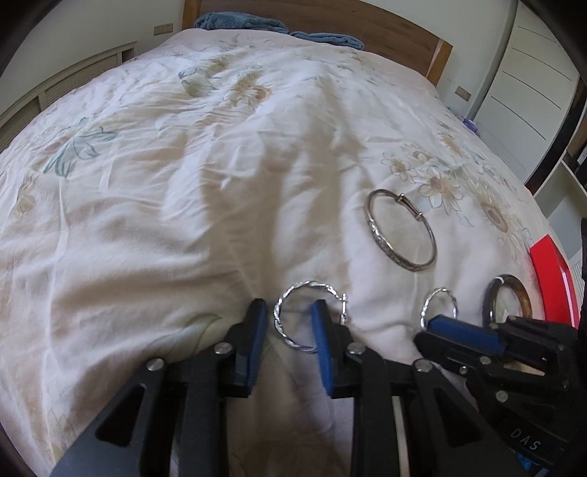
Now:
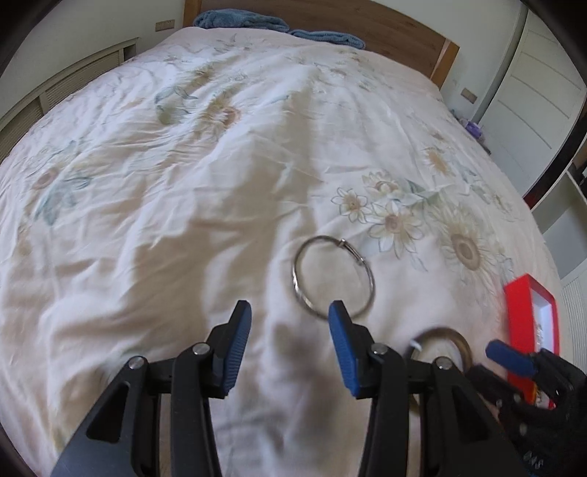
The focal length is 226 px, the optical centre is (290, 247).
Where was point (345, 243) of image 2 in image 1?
[403, 198]
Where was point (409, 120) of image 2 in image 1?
[418, 111]
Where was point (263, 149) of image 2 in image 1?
[314, 111]
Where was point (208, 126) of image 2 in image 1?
[242, 97]
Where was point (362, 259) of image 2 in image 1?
[420, 214]
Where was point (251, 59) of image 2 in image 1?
[259, 55]
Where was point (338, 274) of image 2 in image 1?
[406, 223]
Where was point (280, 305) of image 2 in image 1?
[364, 250]
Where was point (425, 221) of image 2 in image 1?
[460, 187]
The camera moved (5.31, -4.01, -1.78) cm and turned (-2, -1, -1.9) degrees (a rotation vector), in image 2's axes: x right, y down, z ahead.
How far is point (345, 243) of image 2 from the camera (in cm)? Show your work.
Match in image 1: (403, 198)
Lens distortion: too large to triangulate
Depth by eye ~ 18.2 cm
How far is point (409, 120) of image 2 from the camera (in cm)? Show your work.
Match in image 1: (418, 111)
Lens distortion: too large to triangulate
Depth by eye ~ 40.4 cm
